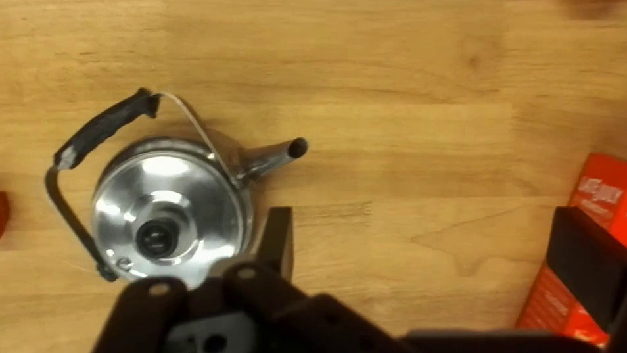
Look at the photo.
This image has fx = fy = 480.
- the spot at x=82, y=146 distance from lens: 31.6 centimeters
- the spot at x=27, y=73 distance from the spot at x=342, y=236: 26.8 centimeters
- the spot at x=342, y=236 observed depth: 40.0 centimeters
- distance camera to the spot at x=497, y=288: 41.4 centimeters
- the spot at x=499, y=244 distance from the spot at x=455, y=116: 11.9 centimeters
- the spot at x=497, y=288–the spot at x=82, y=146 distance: 34.3 centimeters
